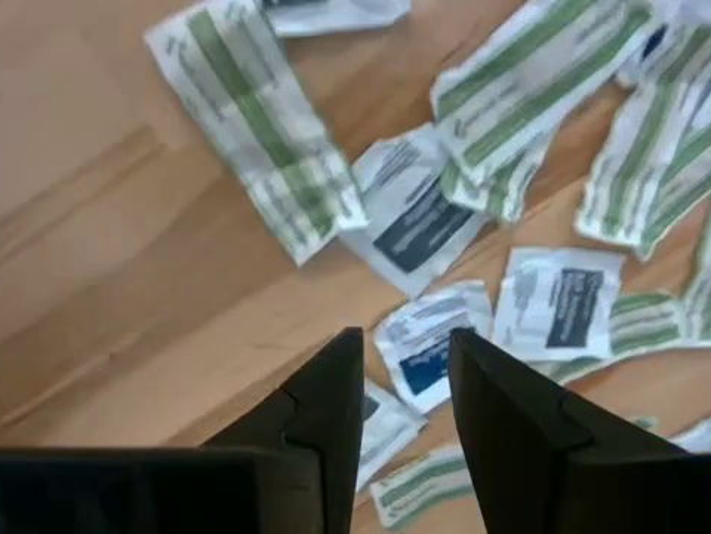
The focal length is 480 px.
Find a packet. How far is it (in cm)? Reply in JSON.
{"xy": [215, 46], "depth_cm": 14.1}
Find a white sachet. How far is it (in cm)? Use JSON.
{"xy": [560, 284], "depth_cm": 20.0}
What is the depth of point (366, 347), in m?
0.19
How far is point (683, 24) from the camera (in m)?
0.17
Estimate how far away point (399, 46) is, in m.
0.15
